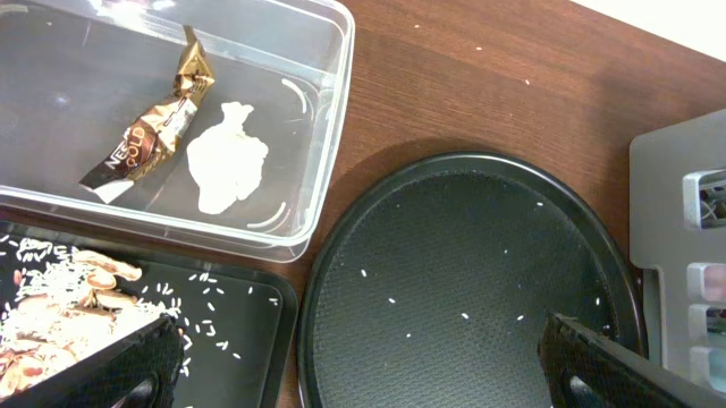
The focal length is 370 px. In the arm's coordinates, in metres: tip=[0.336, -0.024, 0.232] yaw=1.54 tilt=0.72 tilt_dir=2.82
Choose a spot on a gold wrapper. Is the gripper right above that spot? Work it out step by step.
Gold wrapper: at (148, 146)
Where the gripper would land: (294, 303)
Gap right in the image ≈ -0.124 m
Gap up in the image ≈ 0.121 m
Image right, in the arm's axes = (cos(yaw), sin(yaw)) = (cos(1.54), sin(1.54)) = (0.031, 1.000)
Image up, in the arm's axes = (-sin(yaw), cos(yaw)) = (-1.000, 0.031)
Move = gap right × image right + gap up × image up = -0.124 × (0.031, 1.000) + 0.121 × (-1.000, 0.031) = (-0.125, -0.120) m
Goal = tip + move = (0.336, -0.024) + (-0.125, -0.120) = (0.211, -0.144) m
Length of the move = √((-0.125)² + (-0.120)²) = 0.173 m
Lined up (within 0.02 m)? 0.173 ≥ 0.02, so no
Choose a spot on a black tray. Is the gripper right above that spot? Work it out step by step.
Black tray: at (480, 245)
Where the gripper would land: (294, 303)
Gap right in the image ≈ 0.185 m
Gap up in the image ≈ 0.057 m
Image right, in the arm's axes = (cos(yaw), sin(yaw)) = (cos(1.54), sin(1.54)) = (0.031, 1.000)
Image up, in the arm's axes = (-sin(yaw), cos(yaw)) = (-1.000, 0.031)
Move = gap right × image right + gap up × image up = 0.185 × (0.031, 1.000) + 0.057 × (-1.000, 0.031) = (-0.051, 0.187) m
Goal = tip + move = (0.336, -0.024) + (-0.051, 0.187) = (0.285, 0.163) m
Length of the move = √((-0.051)² + 0.187²) = 0.194 m
Lined up (within 0.02 m)? 0.194 ≥ 0.02, so no
